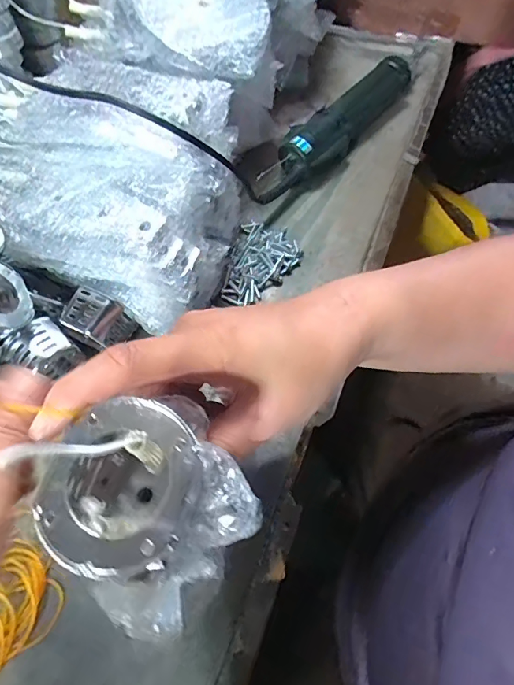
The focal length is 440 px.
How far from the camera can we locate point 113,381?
167 mm

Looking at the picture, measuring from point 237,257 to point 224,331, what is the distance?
0.766ft

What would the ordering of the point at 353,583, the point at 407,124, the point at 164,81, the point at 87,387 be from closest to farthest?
1. the point at 87,387
2. the point at 164,81
3. the point at 353,583
4. the point at 407,124

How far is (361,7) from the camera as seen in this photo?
58.6 centimetres

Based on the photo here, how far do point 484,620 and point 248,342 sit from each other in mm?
182

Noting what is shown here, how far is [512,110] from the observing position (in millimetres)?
908

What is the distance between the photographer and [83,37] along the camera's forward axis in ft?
1.23

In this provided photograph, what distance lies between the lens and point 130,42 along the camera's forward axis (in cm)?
38.1

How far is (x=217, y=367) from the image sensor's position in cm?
19.0

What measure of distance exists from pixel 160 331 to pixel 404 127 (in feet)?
1.26

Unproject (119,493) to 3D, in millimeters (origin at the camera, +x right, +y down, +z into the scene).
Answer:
(-59, 65, 190)

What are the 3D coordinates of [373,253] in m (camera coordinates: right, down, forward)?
(0.113, -0.087, 0.432)

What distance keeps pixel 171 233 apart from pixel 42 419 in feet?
0.66

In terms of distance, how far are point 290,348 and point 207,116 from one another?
20.7cm

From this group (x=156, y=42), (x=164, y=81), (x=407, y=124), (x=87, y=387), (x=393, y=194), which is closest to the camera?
(x=87, y=387)

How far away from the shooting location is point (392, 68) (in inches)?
19.44

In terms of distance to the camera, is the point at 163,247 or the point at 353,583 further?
the point at 353,583

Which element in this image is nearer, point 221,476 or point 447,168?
point 221,476

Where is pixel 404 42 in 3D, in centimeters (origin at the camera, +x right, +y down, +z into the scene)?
(19.6, -40.1, 59.3)

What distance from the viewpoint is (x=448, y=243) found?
1.02m

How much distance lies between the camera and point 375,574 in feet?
1.31

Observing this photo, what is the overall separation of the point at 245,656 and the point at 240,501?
0.16m

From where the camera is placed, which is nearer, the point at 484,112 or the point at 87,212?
the point at 87,212
